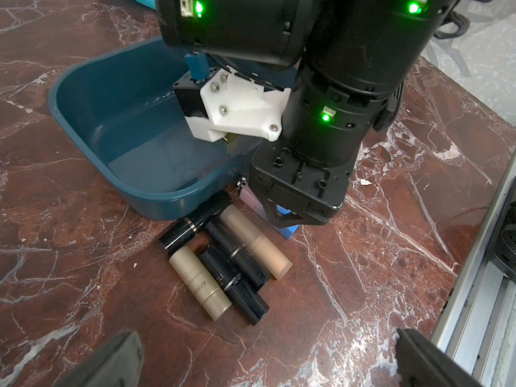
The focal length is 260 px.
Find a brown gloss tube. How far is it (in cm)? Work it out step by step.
Pixel: (264, 250)
Edges: (223, 209), (285, 273)
Apparent span = √((285 - 223)² + (273 - 209)²) = 89 px
True span ≈ 8.4 cm
Depth = focal length × true span / apparent span = 260 × 8.4 / 89 = 24.5 cm
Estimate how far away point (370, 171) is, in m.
0.366
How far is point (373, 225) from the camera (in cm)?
32.2
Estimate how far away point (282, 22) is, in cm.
10.4
